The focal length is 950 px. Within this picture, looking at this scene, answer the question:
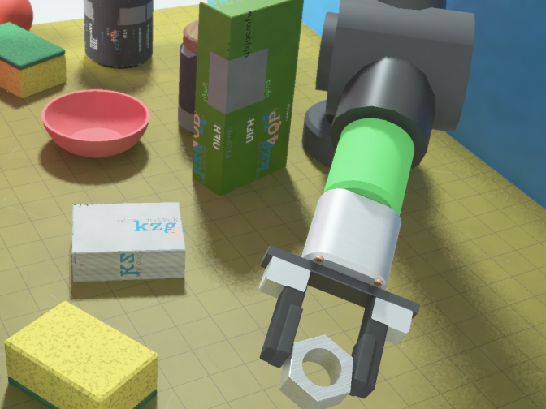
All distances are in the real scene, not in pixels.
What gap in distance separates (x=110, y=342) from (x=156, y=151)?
0.328 m

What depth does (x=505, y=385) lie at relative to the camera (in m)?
0.712

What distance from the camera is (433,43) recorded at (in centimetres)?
57.7

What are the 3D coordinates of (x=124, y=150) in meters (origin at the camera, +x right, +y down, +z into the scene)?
(-0.144, -0.052, 0.923)

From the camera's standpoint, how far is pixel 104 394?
0.618 meters

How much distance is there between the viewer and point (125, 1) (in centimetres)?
104.4

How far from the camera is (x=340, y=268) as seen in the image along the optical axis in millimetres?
502

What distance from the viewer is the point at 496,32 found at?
0.931 metres

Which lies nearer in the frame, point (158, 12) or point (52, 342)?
point (52, 342)

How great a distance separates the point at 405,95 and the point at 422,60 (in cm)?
3.1

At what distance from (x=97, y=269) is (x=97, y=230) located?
0.035 meters

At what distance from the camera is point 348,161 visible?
1.763ft

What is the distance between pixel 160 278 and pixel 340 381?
1.117 ft

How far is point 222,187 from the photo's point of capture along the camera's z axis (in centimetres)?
88.8

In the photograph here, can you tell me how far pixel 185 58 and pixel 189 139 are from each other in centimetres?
8.6

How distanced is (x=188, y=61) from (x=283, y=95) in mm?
112

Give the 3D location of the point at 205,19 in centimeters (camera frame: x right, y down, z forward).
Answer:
(-5.8, -16.0, 81.6)

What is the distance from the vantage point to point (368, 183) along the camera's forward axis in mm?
524

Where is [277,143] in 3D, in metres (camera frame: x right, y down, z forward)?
(0.004, -0.059, 0.918)
